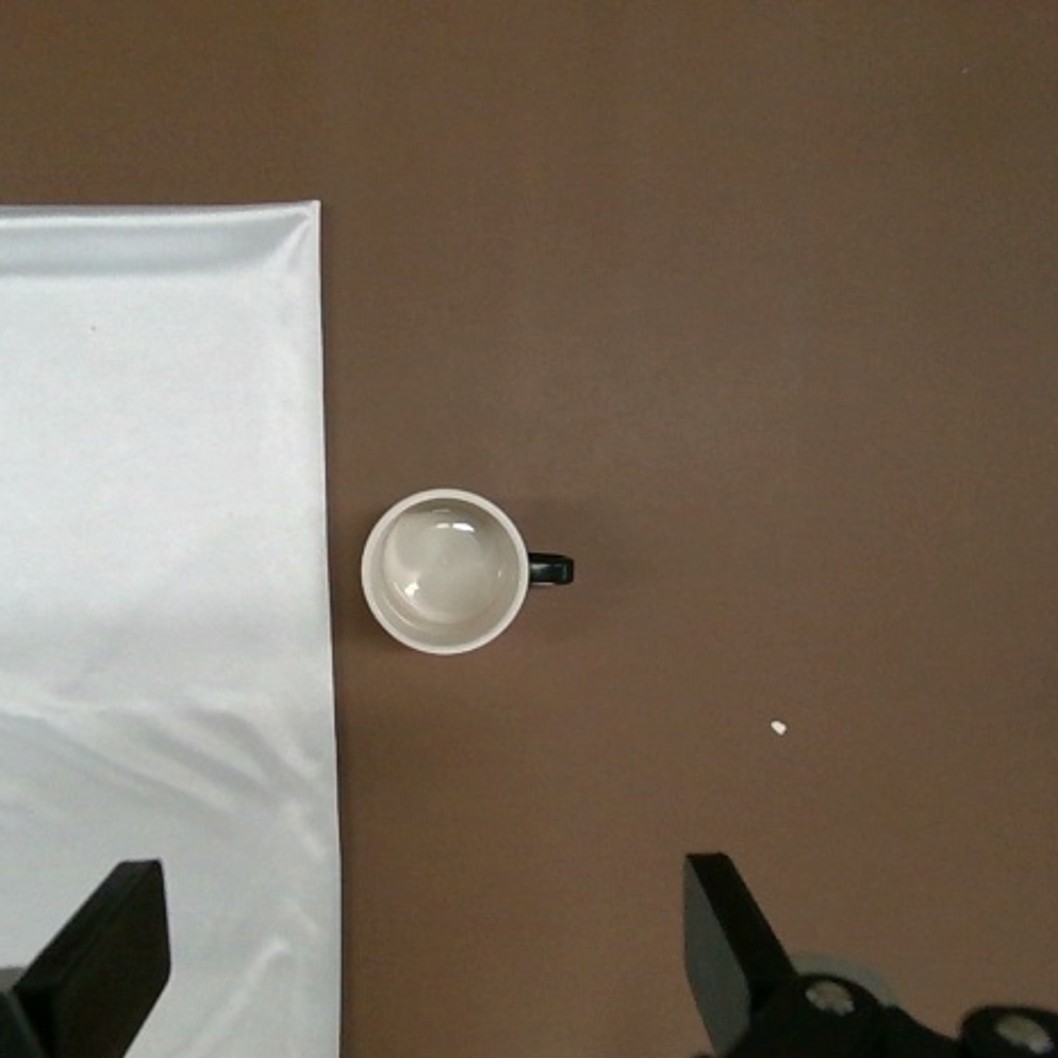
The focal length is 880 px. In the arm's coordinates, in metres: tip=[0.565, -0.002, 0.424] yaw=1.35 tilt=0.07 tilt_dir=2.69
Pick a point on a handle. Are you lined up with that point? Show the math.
Handle: at (549, 567)
Where the gripper would land: (453, 611)
Error right in the picture ≈ 0.061 m
Error up in the picture ≈ 0.029 m
Picture right, in the arm's axes = (cos(yaw), sin(yaw)) = (cos(1.35), sin(1.35)) = (0.219, 0.976)
Picture up, in the arm's axes = (-sin(yaw), cos(yaw)) = (-0.976, 0.219)
Move = error right * picture right + error up * picture up = 0.061 * (0.219, 0.976) + 0.029 * (-0.976, 0.219) = (-0.015, 0.066) m
New position = tip + move = (0.565, -0.002) + (-0.015, 0.066) = (0.550, 0.064) m
Length of the move = sqrt((-0.015)^2 + 0.066^2) = 0.068 m
Lined up (within 0.02 m)? 0.068 >= 0.02, so no
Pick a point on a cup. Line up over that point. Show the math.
Cup: at (451, 569)
Where the gripper would land: (453, 611)
Error right in the picture ≈ -0.001 m
Error up in the picture ≈ 0.027 m
Picture right, in the arm's axes = (cos(yaw), sin(yaw)) = (cos(1.35), sin(1.35)) = (0.219, 0.976)
Picture up, in the arm's axes = (-sin(yaw), cos(yaw)) = (-0.976, 0.219)
Move = error right * picture right + error up * picture up = -0.001 * (0.219, 0.976) + 0.027 * (-0.976, 0.219) = (-0.027, 0.005) m
New position = tip + move = (0.565, -0.002) + (-0.027, 0.005) = (0.538, 0.003) m
Length of the move = sqrt((-0.027)^2 + 0.005^2) = 0.027 m
Lined up already (within 0.02 m)? 0.027 >= 0.02, so no
